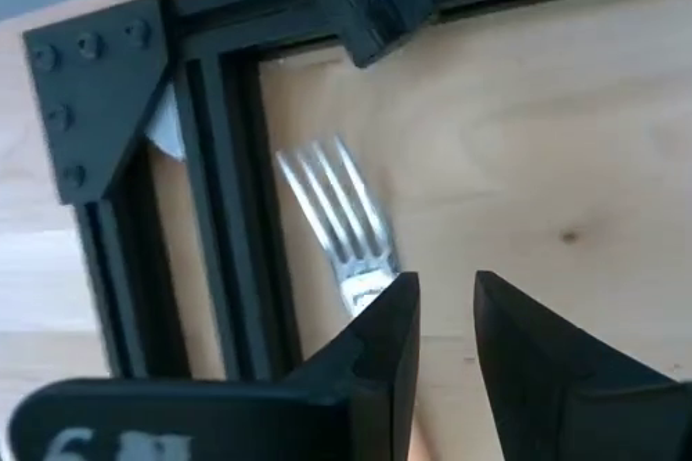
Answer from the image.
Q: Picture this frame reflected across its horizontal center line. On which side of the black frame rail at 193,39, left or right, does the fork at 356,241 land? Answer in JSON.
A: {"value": "right"}
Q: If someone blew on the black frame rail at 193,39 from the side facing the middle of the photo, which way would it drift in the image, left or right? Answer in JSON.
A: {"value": "left"}
